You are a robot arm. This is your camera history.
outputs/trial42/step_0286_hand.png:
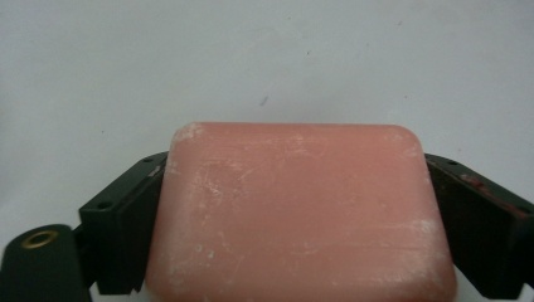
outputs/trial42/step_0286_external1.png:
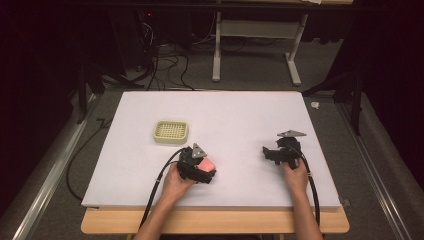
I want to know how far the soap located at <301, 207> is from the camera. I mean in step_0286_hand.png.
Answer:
65 millimeters
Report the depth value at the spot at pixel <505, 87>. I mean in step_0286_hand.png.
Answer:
126 millimeters
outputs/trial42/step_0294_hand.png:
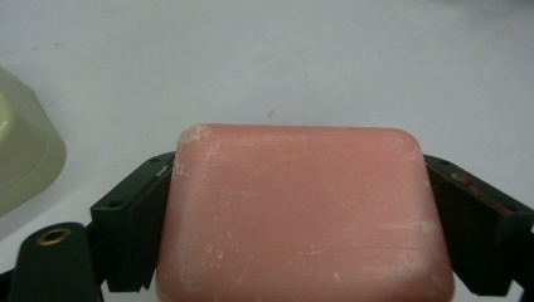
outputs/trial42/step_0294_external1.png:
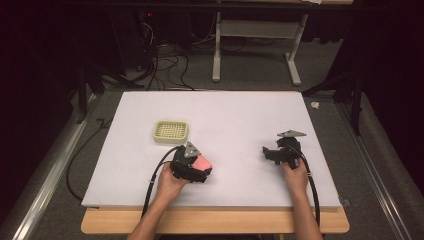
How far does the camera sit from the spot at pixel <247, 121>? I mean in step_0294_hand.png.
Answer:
153 millimeters
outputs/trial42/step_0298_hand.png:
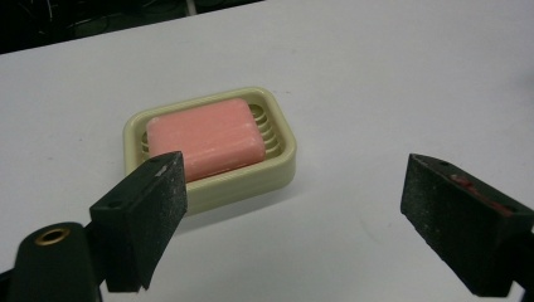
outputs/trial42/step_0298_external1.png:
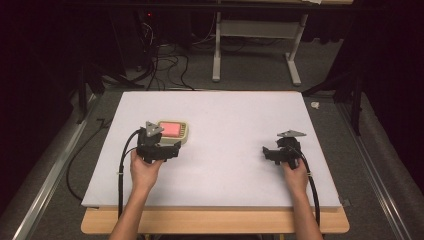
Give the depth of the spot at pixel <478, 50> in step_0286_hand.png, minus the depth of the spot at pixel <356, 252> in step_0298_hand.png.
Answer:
-52 millimeters
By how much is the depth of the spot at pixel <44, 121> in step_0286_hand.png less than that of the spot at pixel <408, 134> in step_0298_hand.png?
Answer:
132 millimeters
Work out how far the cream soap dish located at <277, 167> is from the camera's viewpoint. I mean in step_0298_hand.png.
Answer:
193 millimeters
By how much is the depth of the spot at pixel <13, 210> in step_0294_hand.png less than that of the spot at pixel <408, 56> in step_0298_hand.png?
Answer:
185 millimeters
